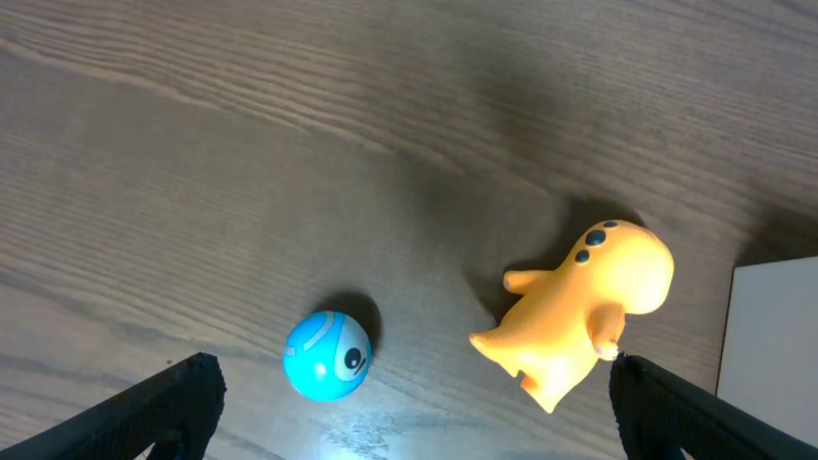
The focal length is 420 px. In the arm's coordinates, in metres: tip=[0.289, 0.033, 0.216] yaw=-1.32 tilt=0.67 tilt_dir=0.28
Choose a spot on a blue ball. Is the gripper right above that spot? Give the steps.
Blue ball: at (327, 353)
Going straight down, the gripper lands at: (415, 338)
Error right in the picture ≈ -0.056 m
Error up in the picture ≈ -0.007 m
Picture right, in the arm's axes = (cos(yaw), sin(yaw)) = (cos(-1.32), sin(-1.32)) = (0.248, -0.969)
Picture up, in the arm's axes = (-sin(yaw), cos(yaw)) = (0.969, 0.248)
Move = error right * picture right + error up * picture up = -0.056 * (0.248, -0.969) + (-0.007) * (0.969, 0.248) = (-0.021, 0.053) m
Target = tip + move = (0.289, 0.033) + (-0.021, 0.053) = (0.268, 0.086) m
Length of the move = sqrt((-0.021)^2 + 0.053^2) = 0.057 m
Lined up (within 0.02 m)? 0.057 >= 0.02, so no
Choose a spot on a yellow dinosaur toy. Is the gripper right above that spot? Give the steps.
Yellow dinosaur toy: at (557, 331)
Going straight down, the gripper lands at: (415, 338)
Error right in the picture ≈ 0.089 m
Error up in the picture ≈ 0.008 m
Picture right, in the arm's axes = (cos(yaw), sin(yaw)) = (cos(-1.32), sin(-1.32)) = (0.248, -0.969)
Picture up, in the arm's axes = (-sin(yaw), cos(yaw)) = (0.969, 0.248)
Move = error right * picture right + error up * picture up = 0.089 * (0.248, -0.969) + 0.008 * (0.969, 0.248) = (0.030, -0.084) m
Target = tip + move = (0.289, 0.033) + (0.030, -0.084) = (0.319, -0.051) m
Length of the move = sqrt(0.030^2 + (-0.084)^2) = 0.089 m
Lined up (within 0.02 m)? 0.089 >= 0.02, so no
